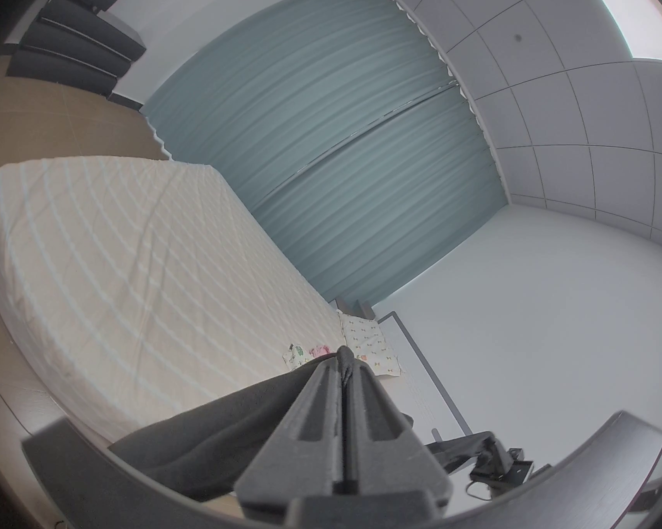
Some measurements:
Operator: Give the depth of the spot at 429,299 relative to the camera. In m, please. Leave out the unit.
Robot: 1.82
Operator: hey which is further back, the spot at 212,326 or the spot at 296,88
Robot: spot at 296,88
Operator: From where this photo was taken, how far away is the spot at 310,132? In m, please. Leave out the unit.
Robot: 1.59
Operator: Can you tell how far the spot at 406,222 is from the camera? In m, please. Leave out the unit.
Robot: 1.97
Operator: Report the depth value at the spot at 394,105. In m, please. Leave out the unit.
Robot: 1.52
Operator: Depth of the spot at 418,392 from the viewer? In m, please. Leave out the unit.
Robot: 1.17
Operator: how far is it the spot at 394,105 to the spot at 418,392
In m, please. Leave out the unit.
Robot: 2.43
